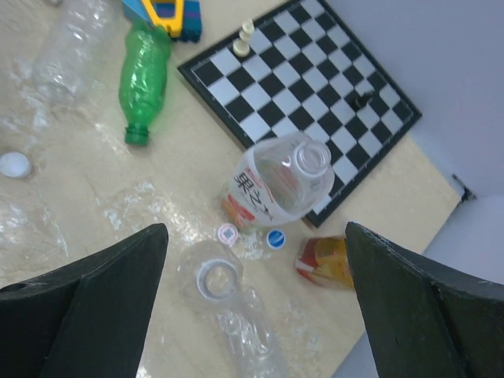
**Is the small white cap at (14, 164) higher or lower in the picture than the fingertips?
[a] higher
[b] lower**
a

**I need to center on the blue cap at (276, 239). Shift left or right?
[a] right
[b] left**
a

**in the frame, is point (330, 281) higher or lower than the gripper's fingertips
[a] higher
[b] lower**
b

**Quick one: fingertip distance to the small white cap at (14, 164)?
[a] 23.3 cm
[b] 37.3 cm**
b

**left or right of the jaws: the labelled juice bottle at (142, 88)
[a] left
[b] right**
a

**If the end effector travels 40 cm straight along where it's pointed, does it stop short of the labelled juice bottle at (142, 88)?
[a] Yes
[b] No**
b

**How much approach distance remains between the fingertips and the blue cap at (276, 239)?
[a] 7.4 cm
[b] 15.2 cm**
b

